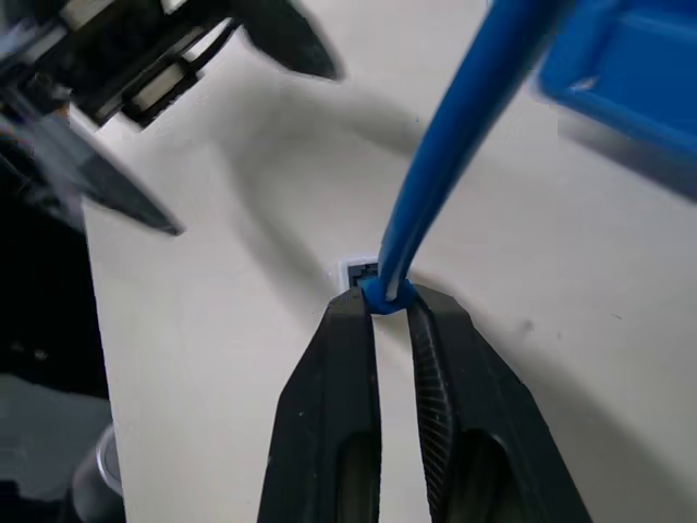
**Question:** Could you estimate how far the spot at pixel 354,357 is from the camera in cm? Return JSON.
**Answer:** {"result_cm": 6.9}

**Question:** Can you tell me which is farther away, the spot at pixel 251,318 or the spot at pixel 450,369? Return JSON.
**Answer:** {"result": "spot at pixel 251,318"}

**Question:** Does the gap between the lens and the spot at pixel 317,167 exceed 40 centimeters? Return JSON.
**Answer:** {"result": false}

